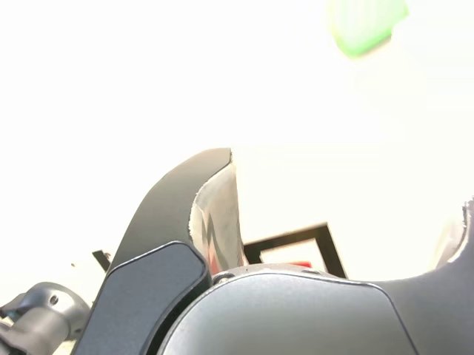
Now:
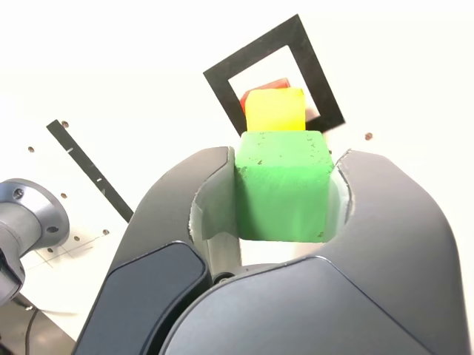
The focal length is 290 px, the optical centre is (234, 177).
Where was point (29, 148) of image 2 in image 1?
[72, 264]
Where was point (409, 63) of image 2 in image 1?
[413, 273]
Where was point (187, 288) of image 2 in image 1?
on the gripper
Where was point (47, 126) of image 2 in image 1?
[93, 253]
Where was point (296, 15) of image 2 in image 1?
[324, 224]
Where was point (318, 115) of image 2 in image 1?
hidden
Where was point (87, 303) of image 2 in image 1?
out of view
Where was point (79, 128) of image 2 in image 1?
hidden
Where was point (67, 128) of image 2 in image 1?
[109, 257]
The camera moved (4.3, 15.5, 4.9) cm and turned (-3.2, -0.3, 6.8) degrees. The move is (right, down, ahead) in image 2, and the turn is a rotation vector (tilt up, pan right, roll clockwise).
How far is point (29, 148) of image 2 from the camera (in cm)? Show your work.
Same point in image 1: (72, 264)
Lens distortion: small
Corrected for the turn = (72, 264) rotated by (3.2, 0.3, -6.8) degrees = (87, 264)
Parallax in y = 264 − 148 = 116 px
Pixels from centre = 264 − 177 = 87 px
Depth = (focal length × move down − pixels from centre × move ahead) ÷ parallax = (290 × 15.5 − 87 × 4.9) ÷ 116 = (4495 − 426.3) ÷ 116 = 4068.7 ÷ 116 = 35.1 cm
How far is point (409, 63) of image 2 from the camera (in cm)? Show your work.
Same point in image 1: (413, 273)
Lens distortion: small
Corrected for the turn = (413, 273) rotated by (3.2, 0.3, -6.8) degrees = (422, 234)
Parallax in y = 234 − 63 = 171 px
Pixels from centre = 234 − 177 = 57 px
Depth = (focal length × move down − pixels from centre × move ahead) ÷ parallax = (290 × 15.5 − 57 × 4.9) ÷ 171 = (4495 − 279.3) ÷ 171 = 4215.7 ÷ 171 = 24.7 cm
